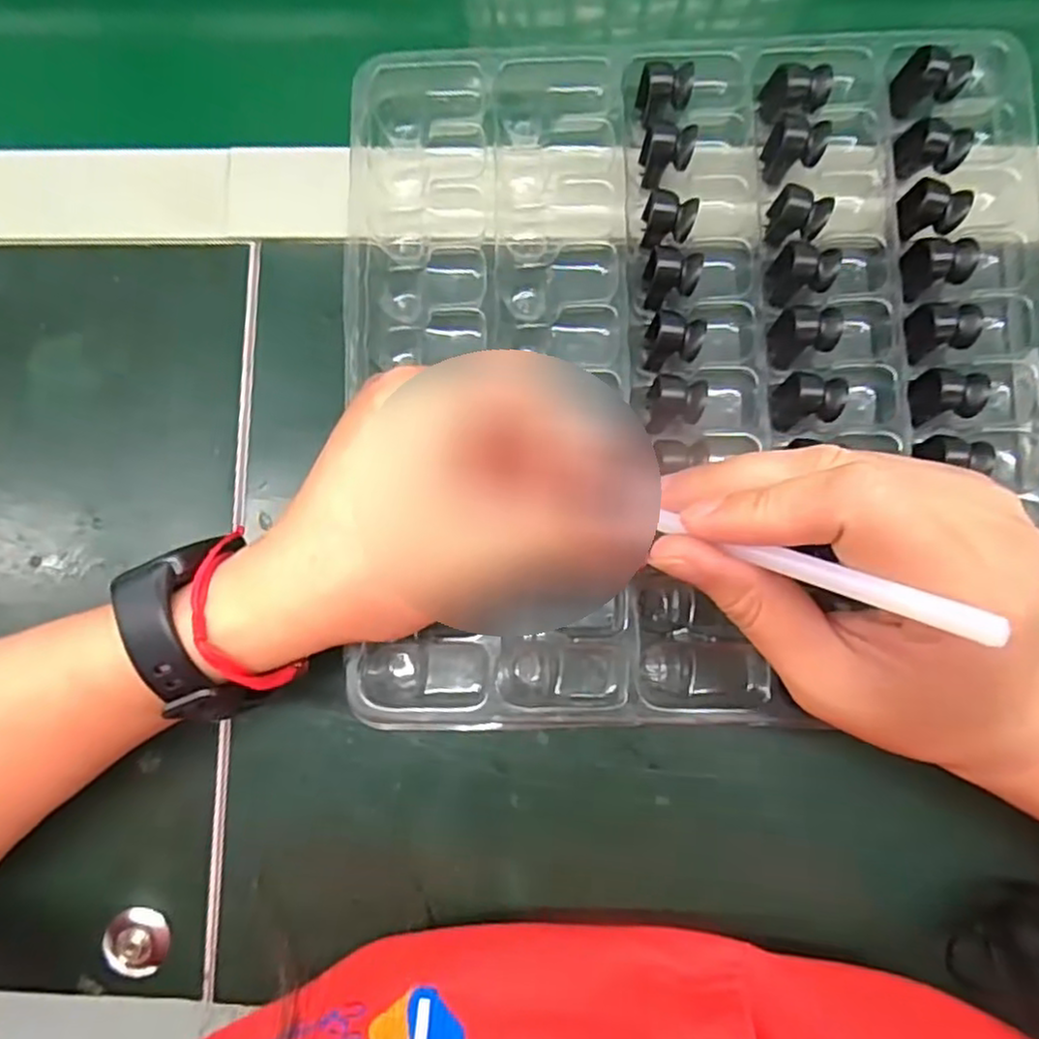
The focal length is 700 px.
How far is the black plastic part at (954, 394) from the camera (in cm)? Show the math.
Edge pixels: (907, 400), (992, 386)
Actual size ≈ 3.1 cm
Size in pixels = √((992 - 907)² + (400 - 386)²) = 86 px
Distance = focal length × actual size / size in pixels = 700 × 3.1 / 86 = 25.2 cm
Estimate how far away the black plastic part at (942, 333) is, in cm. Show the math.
Edge pixels: (904, 337), (983, 314)
Actual size ≈ 3.0 cm
Size in pixels = √((983 - 904)² + (337 - 314)²) = 82 px
Distance = focal length × actual size / size in pixels = 700 × 3.0 / 82 = 25.6 cm
